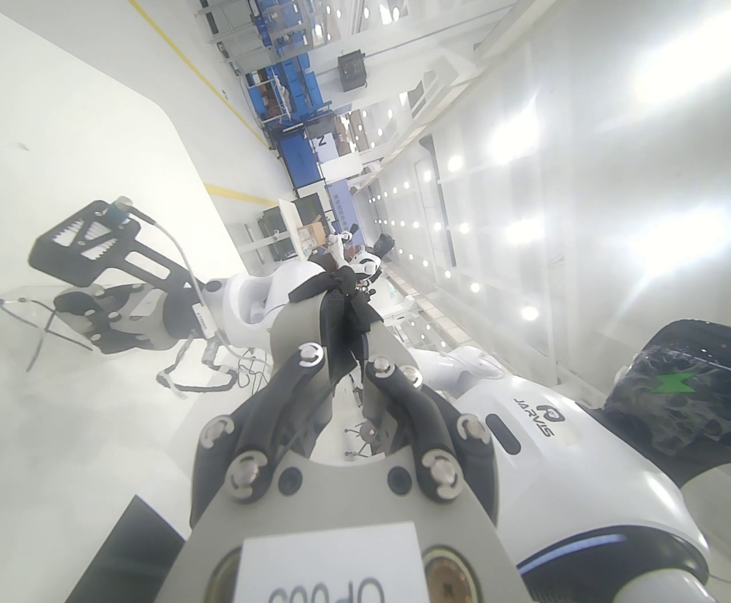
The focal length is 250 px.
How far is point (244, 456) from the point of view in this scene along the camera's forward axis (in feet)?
0.203

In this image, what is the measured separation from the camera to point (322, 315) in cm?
11.7

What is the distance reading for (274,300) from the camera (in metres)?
0.269

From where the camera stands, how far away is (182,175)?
0.668 metres

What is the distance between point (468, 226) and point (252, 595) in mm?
6284

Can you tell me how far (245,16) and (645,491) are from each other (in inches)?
236.41

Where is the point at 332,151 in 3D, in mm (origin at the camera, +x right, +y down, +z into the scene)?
(-464, -3534, 6054)

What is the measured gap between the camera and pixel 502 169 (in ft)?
14.338

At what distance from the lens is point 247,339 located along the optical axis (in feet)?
0.838

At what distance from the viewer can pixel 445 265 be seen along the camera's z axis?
21.901 feet

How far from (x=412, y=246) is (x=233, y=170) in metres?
5.169

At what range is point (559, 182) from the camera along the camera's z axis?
358.0cm

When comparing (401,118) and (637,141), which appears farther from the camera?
(401,118)

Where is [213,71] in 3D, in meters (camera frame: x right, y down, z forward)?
(-1.919, -3.170, 3.533)

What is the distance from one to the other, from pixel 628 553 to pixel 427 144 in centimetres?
720.6

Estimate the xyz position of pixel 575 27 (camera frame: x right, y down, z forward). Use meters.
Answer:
(2.621, -3.184, 2.980)

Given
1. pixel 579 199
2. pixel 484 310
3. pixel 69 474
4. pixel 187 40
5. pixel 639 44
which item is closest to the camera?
pixel 69 474

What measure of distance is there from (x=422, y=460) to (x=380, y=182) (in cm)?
747.4

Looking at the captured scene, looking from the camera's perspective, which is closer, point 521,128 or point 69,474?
point 69,474

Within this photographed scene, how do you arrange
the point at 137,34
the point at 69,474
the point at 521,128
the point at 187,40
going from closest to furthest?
the point at 69,474 < the point at 137,34 < the point at 187,40 < the point at 521,128

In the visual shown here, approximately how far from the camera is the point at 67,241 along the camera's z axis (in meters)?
0.174

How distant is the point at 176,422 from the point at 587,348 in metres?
5.208

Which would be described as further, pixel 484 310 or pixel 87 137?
pixel 484 310
